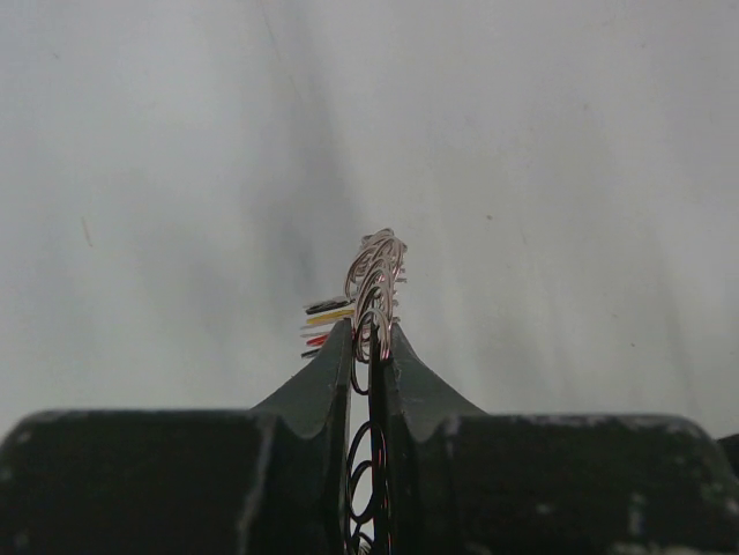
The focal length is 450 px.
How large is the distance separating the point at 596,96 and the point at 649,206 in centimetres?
11.0

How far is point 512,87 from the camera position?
1.297 feet

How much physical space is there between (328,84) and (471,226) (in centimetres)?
17.2

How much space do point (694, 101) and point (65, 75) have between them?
21.56 inches

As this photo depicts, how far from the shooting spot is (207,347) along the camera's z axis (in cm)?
37.5

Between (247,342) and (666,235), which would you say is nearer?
(247,342)

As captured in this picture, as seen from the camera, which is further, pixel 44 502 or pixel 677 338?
pixel 677 338

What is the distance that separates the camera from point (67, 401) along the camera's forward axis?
14.41 inches

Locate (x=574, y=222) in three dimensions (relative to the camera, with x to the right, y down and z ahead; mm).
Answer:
(179, -52, 401)

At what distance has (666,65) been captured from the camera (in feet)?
1.335

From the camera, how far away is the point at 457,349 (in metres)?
0.392

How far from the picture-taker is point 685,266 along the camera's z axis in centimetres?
40.9

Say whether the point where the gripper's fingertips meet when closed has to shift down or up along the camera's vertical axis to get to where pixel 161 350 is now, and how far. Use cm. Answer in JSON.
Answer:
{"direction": "down", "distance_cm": 4.0}

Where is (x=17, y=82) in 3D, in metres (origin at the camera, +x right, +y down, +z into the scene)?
(-0.287, -0.160, 0.362)

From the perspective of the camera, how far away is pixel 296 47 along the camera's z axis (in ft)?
1.247

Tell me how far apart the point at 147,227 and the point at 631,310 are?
42.7 cm

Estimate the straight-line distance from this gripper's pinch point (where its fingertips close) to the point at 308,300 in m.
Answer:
0.238

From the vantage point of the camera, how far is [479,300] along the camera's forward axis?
394 millimetres

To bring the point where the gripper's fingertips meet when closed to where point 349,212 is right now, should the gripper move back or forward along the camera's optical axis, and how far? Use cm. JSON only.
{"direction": "forward", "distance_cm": 23.5}

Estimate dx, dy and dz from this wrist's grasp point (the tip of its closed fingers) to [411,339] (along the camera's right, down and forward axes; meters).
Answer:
(0.035, 0.032, 0.240)

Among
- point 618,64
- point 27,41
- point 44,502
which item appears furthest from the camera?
point 618,64

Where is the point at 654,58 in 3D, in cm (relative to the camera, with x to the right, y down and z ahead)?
(25.5, -20.2, 40.6)

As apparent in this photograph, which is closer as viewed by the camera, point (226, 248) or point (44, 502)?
point (44, 502)

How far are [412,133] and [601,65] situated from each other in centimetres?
18.4

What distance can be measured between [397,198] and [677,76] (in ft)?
0.925

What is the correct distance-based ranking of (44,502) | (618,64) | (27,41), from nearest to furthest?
(44,502) → (27,41) → (618,64)

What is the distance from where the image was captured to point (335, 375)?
0.329 feet
